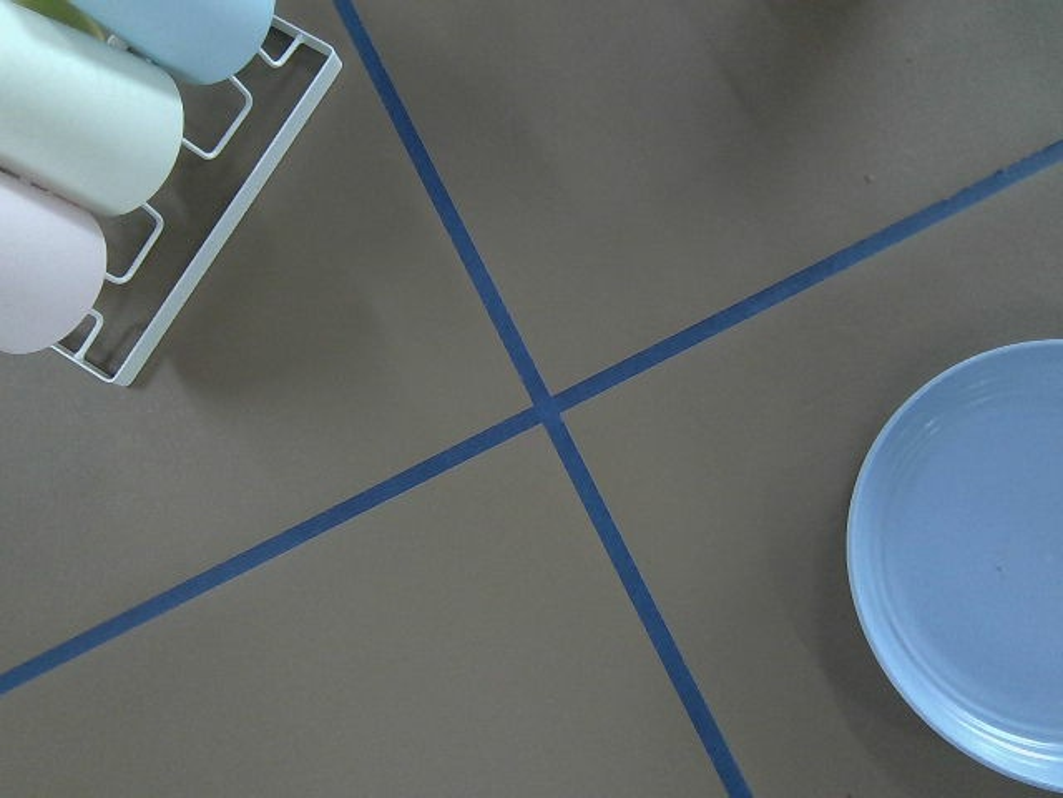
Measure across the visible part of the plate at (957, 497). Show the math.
Physical span ≈ 17.5 cm
Edge pixels: (955, 368), (955, 743)
Span in pixels = 743 − 368 = 375 px
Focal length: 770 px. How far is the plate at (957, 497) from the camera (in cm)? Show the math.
Distance = focal length × physical span / span in pixels = 770 × 17.5 / 375 = 35.9 cm
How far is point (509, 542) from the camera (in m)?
0.394
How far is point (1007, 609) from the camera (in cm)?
36.4
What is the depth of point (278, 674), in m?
0.397
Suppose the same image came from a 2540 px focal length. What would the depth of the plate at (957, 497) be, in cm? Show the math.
Distance = focal length × physical span / span in pixels = 2540 × 17.5 / 375 = 118.5 cm
